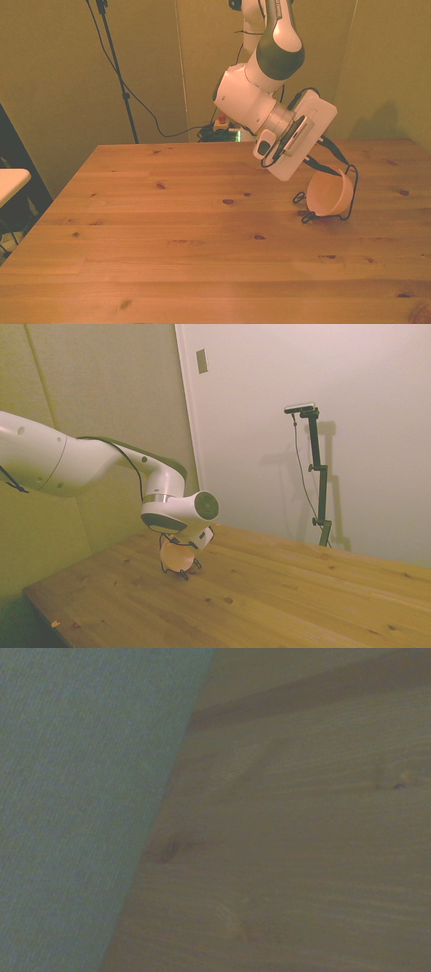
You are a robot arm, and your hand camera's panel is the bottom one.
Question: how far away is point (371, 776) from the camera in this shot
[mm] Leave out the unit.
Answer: 377

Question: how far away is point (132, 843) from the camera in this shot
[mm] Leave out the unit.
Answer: 661

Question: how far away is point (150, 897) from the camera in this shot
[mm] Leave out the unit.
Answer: 527

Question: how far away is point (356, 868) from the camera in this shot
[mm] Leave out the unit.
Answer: 358

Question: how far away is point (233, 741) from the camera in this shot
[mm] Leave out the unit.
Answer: 522

